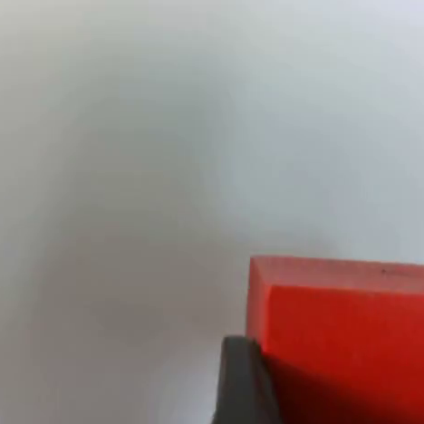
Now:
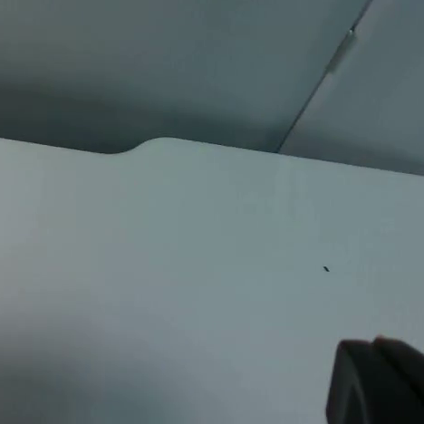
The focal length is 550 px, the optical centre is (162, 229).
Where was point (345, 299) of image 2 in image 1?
out of view
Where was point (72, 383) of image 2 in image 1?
[209, 111]
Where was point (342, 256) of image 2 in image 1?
out of view
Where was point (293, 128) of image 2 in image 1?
out of view
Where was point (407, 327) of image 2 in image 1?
out of view
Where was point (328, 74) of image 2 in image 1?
out of view
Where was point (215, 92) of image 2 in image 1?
out of view
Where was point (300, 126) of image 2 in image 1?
out of view
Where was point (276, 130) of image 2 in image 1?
out of view
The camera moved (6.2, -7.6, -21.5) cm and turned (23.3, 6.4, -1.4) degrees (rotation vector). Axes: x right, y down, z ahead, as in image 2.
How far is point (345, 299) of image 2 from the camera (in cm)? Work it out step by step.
In image 1: out of view, so can't triangulate
Depth by eye ~ 48.7 cm
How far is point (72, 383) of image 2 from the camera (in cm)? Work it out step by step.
In image 1: (209, 111)
Lens distortion: small
Corrected for the turn = (209, 111) rotated by (-23.3, -6.4, 1.4) degrees = (147, 338)
Parallax in x = 147 - 72 = 75 px
Pixels from centre = 147 - 162 = -15 px
Depth = (focal length * move right - pixels from centre * move ahead) / parallax = (550 * 6.2 - (-15) * (-21.5)) / 75 = (3410 - 322.5) / 75 = 3087.5 / 75 = 41.2 cm
